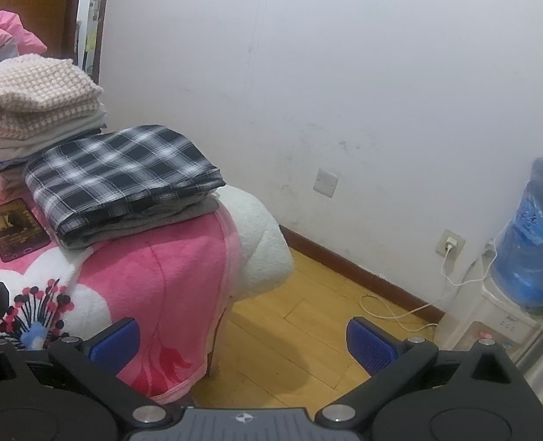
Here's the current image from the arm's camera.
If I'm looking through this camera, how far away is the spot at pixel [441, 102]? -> Approximately 910 mm.
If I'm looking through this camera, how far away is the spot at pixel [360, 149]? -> Approximately 1116 mm.
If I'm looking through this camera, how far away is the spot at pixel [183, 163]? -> Approximately 482 mm.
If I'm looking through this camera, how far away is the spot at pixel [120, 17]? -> Approximately 1473 mm.
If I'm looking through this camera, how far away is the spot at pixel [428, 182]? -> Approximately 1025 mm.
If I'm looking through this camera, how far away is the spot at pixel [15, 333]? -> Approximately 263 mm.
